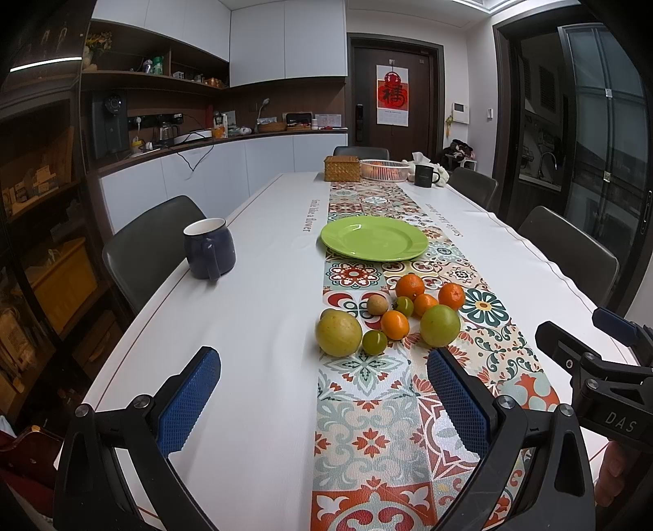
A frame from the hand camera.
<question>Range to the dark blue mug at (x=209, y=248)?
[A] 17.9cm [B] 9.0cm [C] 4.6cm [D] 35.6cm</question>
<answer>[D] 35.6cm</answer>
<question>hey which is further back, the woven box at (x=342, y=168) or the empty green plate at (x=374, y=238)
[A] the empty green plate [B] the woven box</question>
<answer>[B] the woven box</answer>
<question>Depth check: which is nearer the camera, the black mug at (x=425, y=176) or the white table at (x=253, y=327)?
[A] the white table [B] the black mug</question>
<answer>[A] the white table</answer>
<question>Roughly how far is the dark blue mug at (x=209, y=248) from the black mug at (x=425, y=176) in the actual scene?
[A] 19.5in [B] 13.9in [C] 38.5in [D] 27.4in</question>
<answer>[C] 38.5in</answer>
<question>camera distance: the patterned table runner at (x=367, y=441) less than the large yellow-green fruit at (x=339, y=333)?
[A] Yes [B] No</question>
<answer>[A] Yes</answer>
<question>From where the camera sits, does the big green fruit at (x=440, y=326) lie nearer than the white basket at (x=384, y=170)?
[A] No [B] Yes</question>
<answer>[B] Yes</answer>
